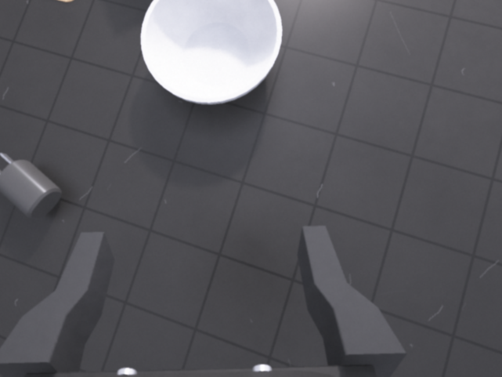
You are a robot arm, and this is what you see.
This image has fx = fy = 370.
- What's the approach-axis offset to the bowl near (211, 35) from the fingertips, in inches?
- Counting only the direction the gripper points, the bowl near (211, 35) is ahead of the jaw tips by 9 inches.
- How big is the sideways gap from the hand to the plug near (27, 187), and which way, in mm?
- Taken left-right from the claw, the plug near (27, 187) is located 141 millimeters left.
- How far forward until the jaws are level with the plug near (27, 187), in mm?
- The remaining forward travel before the fingers are even with the plug near (27, 187) is 115 millimeters.
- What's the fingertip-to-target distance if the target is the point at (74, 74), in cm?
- The gap between the jaw tips and the point at (74, 74) is about 24 centimeters.
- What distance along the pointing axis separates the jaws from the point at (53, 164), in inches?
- The remaining forward travel before the fingers are even with the point at (53, 164) is 6 inches.
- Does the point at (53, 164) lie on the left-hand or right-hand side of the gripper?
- Compared with the jaws, the point at (53, 164) is off to the left.
